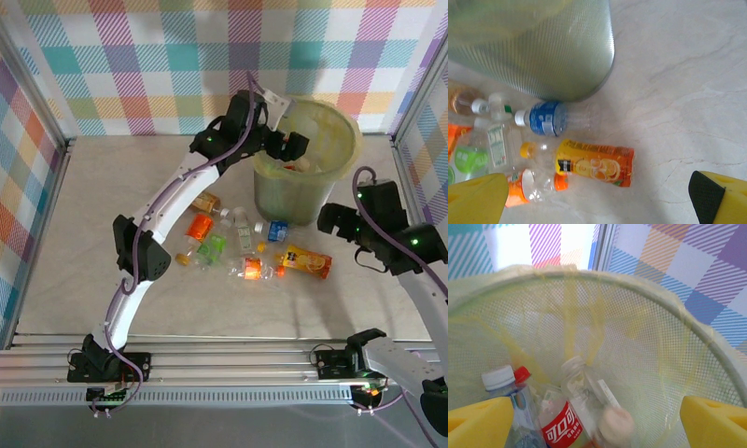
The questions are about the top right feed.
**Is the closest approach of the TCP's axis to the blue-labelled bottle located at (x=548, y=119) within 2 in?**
nope

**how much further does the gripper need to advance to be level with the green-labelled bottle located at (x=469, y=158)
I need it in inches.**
7.9 in

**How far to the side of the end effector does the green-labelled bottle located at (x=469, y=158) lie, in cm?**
left by 24.1 cm

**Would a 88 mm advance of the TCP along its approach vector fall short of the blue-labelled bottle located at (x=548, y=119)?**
yep

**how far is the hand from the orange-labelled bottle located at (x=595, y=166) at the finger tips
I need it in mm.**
194 mm

